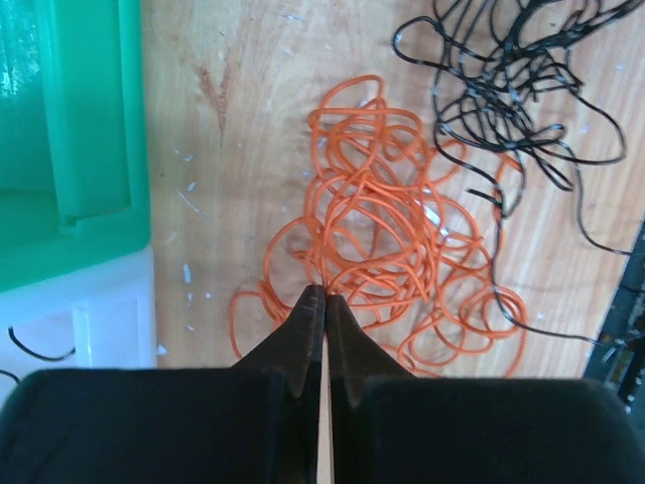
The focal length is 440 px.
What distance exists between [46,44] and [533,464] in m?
0.135

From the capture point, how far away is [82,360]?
5.64 inches

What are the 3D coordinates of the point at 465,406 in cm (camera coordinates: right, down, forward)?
(1.1, 1.3, 3.3)

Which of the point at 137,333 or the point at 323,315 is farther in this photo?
the point at 137,333

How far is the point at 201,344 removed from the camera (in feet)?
0.651

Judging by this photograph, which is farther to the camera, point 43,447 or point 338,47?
point 338,47

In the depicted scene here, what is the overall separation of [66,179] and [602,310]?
0.246m

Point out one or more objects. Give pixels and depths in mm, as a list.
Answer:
- white bin (95, 333): 141 mm

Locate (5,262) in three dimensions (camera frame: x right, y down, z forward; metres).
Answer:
(-0.080, 0.005, 0.110)

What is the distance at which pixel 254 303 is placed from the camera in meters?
0.195

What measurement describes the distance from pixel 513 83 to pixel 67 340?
0.216 m

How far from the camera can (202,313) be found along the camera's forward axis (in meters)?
0.193

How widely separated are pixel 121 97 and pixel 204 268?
0.264 feet

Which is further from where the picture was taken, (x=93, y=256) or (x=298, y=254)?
(x=298, y=254)

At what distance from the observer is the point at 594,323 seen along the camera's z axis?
22.5cm

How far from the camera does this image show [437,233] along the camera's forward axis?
0.635 feet

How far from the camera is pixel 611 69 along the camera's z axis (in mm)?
179

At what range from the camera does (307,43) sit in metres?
0.161
